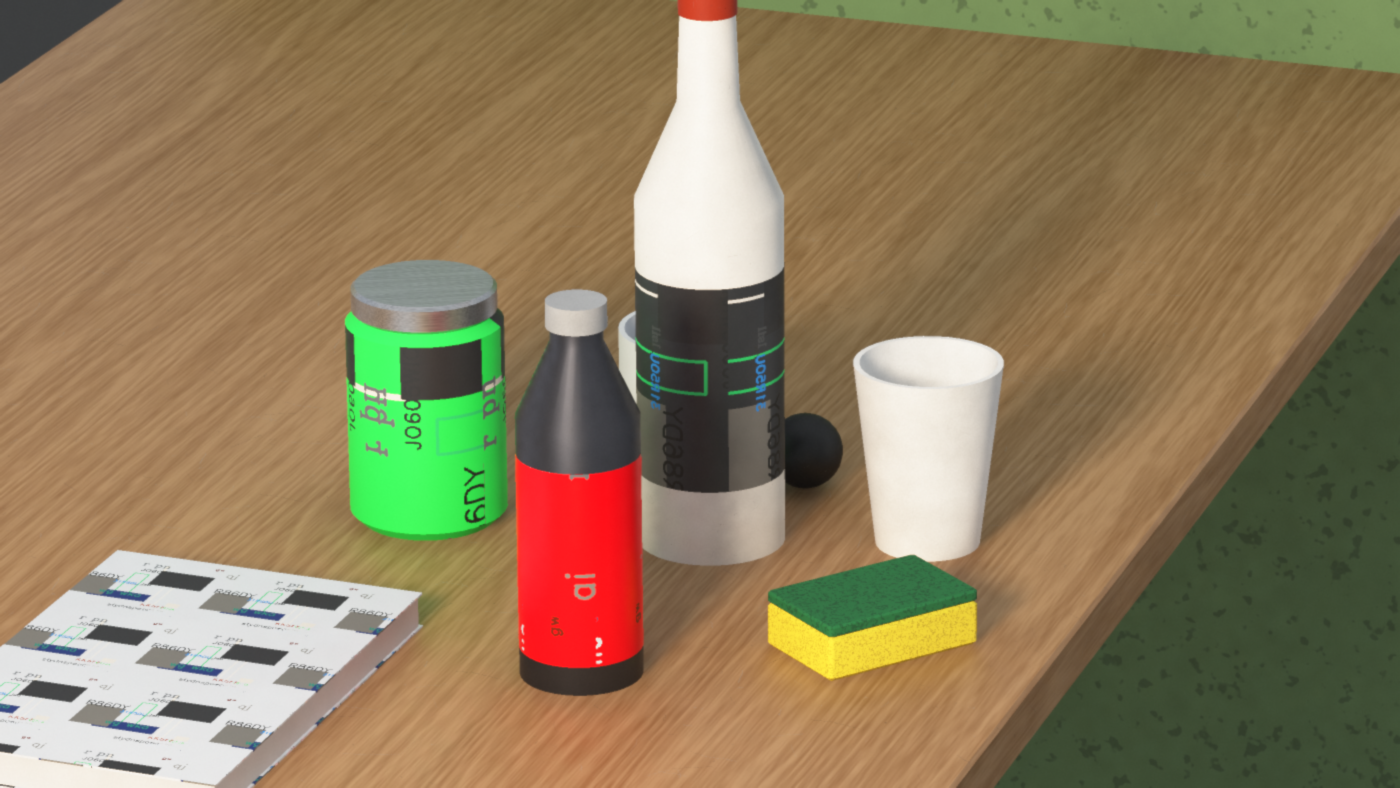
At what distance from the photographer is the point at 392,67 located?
13.349 ft

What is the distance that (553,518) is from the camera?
10.197ft

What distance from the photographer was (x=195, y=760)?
302.5cm

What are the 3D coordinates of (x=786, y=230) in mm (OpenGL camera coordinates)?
(51, 96, -3774)

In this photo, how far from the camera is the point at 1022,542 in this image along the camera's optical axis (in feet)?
10.890

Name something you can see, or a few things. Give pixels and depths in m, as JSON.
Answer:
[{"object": "sponge", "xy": [872, 617], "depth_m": 3.153}, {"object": "bottle", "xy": [579, 510], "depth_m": 3.104}]

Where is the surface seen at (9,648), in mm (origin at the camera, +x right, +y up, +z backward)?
(-338, -125, -3152)

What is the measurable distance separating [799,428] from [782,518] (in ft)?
0.246

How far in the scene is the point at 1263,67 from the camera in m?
4.055

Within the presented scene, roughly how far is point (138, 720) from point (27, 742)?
0.056 metres

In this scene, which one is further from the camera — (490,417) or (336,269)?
(336,269)

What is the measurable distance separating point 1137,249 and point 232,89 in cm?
62.8

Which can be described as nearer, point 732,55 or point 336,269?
point 732,55

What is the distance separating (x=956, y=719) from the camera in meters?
3.109

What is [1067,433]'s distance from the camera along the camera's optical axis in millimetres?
3464

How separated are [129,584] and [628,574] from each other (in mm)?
270

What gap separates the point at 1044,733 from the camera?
428.7 cm

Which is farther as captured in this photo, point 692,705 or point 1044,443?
point 1044,443
